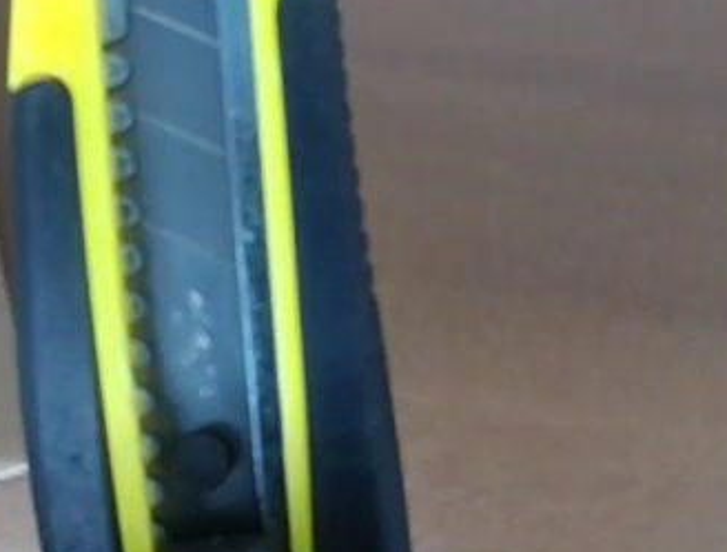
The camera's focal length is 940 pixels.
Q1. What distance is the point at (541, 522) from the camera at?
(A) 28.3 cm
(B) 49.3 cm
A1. (A)

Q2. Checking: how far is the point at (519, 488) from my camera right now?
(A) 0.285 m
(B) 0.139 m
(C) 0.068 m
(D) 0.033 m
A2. (A)

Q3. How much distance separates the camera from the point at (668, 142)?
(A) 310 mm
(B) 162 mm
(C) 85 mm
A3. (A)

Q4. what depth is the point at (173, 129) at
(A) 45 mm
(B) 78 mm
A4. (B)

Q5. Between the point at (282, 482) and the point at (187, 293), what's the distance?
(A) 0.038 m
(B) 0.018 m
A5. (B)

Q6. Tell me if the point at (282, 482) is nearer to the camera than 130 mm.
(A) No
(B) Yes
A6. (B)

